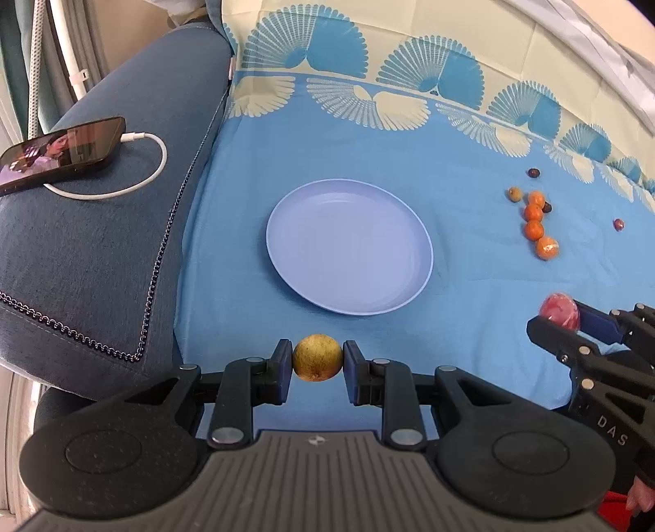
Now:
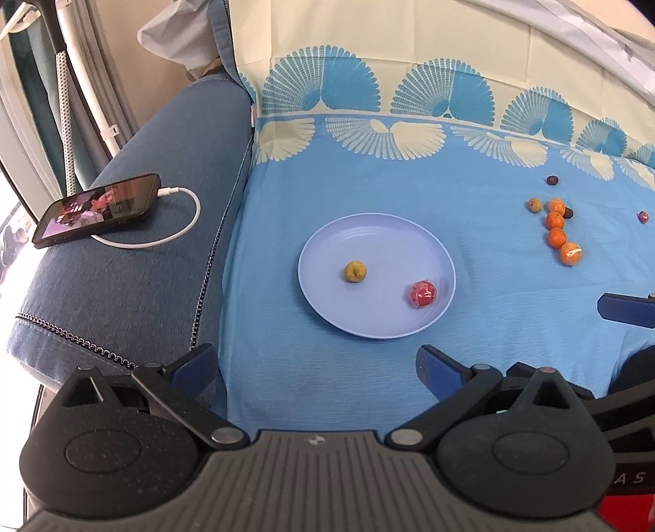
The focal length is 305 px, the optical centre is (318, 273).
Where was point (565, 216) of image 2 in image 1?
[544, 210]
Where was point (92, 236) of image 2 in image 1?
[45, 185]
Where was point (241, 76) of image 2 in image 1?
[225, 27]
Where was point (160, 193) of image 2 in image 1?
[123, 139]
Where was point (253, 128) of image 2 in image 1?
[229, 80]
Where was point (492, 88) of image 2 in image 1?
[485, 73]
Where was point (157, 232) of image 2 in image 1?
[116, 182]
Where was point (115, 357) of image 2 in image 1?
[62, 327]
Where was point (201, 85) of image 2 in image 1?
[181, 32]
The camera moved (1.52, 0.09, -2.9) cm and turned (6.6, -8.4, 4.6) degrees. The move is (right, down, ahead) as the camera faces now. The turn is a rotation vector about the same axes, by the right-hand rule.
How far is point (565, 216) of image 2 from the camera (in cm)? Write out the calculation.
In image 1: (544, 210)
Lens distortion: too large to triangulate
Estimated depth ≈ 43.8 cm
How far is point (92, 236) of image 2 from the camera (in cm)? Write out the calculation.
In image 1: (45, 185)
Lens distortion: too large to triangulate
Estimated depth ≈ 24.3 cm
